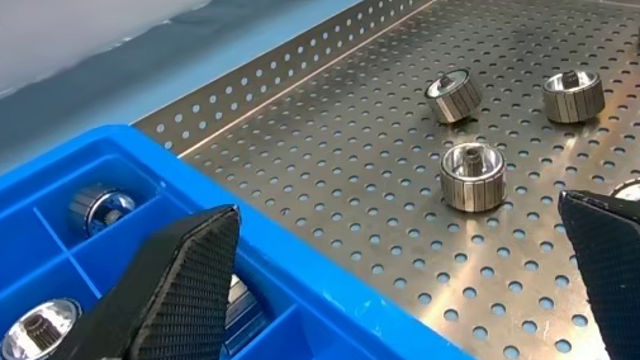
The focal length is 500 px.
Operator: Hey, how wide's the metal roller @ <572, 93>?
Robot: Approximately 37 mm.
